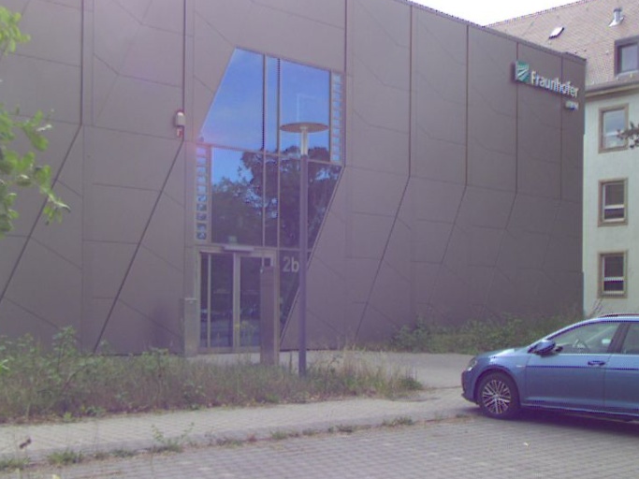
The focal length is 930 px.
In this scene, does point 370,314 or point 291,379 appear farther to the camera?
point 370,314

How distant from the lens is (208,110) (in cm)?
2247

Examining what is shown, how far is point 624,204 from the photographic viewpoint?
1827 inches

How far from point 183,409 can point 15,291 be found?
7953mm

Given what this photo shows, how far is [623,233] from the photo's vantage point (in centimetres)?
4625

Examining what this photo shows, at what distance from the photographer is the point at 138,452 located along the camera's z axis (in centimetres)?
894

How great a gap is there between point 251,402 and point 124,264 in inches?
330

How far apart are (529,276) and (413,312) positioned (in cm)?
614

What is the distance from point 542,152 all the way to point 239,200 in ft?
69.4

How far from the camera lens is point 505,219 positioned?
30961 millimetres

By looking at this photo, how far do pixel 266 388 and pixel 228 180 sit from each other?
3713 centimetres

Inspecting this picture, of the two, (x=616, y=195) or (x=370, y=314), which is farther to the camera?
(x=616, y=195)

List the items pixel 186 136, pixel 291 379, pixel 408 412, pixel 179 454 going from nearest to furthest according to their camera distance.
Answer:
pixel 179 454
pixel 408 412
pixel 291 379
pixel 186 136

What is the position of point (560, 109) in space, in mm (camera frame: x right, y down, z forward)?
(8326, -4280, 33456)

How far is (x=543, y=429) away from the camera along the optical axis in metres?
11.7

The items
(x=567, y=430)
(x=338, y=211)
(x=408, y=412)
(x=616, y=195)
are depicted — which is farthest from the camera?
(x=616, y=195)

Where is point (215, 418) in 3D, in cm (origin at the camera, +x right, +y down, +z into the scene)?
(-130, 215, 1141)

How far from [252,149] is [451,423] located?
12860 millimetres

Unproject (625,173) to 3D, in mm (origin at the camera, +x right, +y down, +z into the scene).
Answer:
(14659, -3004, 46349)

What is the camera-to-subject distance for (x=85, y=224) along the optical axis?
65.4ft

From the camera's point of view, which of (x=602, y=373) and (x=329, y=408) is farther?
(x=329, y=408)

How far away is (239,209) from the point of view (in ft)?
160

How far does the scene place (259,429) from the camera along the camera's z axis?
10536 mm
